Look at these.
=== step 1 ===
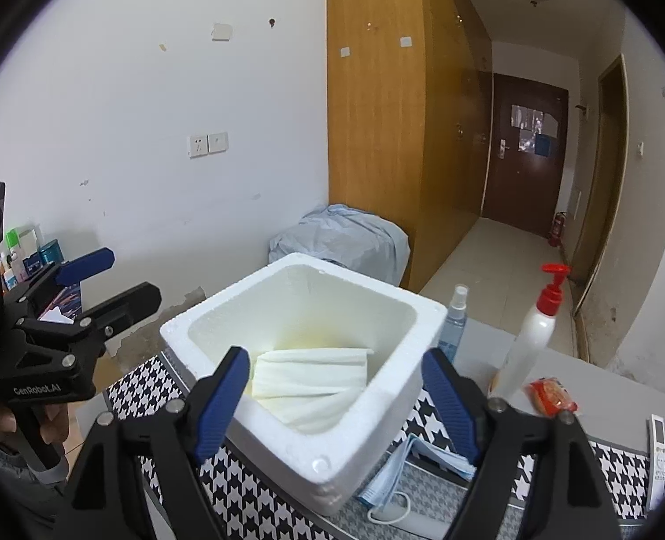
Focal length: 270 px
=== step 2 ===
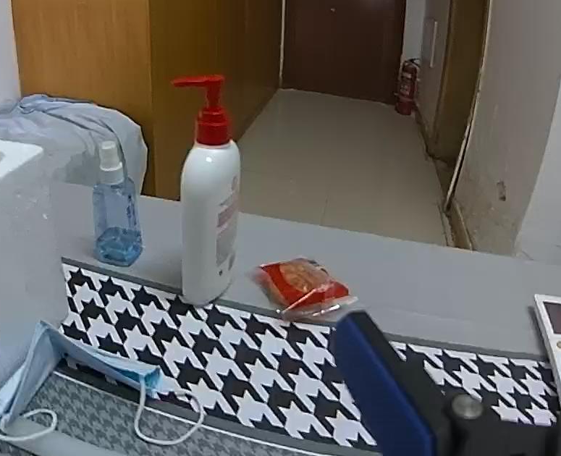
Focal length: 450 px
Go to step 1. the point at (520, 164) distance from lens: 2.63 metres
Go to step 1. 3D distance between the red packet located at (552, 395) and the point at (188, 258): 1.24 metres
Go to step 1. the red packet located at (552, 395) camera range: 0.24 metres
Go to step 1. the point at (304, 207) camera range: 1.51 metres
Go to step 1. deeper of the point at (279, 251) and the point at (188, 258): The point at (279, 251)
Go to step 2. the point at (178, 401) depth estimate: 0.31 metres
